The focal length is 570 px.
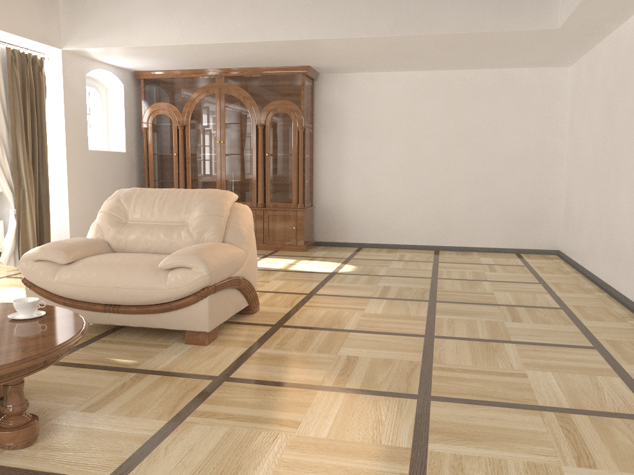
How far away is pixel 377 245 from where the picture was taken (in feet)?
25.1

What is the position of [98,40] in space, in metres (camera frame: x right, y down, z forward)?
(-2.31, -2.08, 6.03)

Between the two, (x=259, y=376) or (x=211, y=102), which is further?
(x=211, y=102)

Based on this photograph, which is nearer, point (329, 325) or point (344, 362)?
point (344, 362)

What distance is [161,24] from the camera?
585 centimetres

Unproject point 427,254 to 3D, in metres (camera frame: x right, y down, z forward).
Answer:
(1.38, 0.21, 7.14)

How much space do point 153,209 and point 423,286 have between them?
2.47 meters

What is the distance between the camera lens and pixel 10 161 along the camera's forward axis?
18.8 ft

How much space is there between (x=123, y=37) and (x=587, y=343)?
17.1ft

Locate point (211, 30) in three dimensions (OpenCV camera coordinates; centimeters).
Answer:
(-106, -209, 575)

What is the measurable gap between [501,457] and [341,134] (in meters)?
5.92

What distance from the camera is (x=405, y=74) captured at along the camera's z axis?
7.32 meters

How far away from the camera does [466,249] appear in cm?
740

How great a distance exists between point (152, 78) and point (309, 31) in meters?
2.81

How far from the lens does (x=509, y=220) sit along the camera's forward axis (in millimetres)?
7252

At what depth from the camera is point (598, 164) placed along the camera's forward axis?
5.47 meters

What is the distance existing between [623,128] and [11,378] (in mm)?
4771

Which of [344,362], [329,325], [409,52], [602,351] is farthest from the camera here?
[409,52]

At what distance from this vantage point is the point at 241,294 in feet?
12.8

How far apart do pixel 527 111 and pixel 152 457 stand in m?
6.38

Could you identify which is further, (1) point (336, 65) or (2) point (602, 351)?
(1) point (336, 65)

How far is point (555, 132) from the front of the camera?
702 cm

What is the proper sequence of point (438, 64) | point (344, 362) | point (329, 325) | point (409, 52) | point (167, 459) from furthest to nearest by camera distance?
point (438, 64), point (409, 52), point (329, 325), point (344, 362), point (167, 459)
